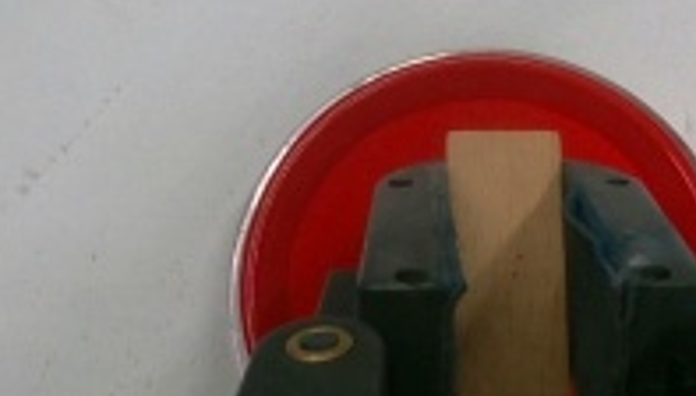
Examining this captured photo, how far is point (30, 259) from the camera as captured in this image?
5.75 inches

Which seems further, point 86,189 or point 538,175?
point 86,189

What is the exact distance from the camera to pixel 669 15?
0.464 ft

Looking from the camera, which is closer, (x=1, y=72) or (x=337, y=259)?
(x=337, y=259)

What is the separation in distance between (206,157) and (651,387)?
0.09 meters

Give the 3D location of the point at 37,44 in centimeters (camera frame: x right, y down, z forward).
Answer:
(-5.8, -2.9, 16.1)

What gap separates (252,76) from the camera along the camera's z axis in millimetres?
151

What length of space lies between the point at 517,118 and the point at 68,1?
0.09 meters

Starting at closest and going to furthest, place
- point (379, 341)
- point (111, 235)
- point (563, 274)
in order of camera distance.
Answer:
1. point (379, 341)
2. point (563, 274)
3. point (111, 235)

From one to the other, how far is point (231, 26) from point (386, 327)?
0.09 metres

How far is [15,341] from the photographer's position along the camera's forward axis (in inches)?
5.56

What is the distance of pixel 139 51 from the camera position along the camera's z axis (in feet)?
0.51

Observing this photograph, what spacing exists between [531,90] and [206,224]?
0.203 ft

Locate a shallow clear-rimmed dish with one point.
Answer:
[323,189]

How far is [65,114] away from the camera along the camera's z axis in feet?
0.51

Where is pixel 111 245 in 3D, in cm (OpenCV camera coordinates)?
(-4.1, 0.9, 14.4)

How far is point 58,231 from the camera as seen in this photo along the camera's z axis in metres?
0.15

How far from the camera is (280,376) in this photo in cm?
7.3
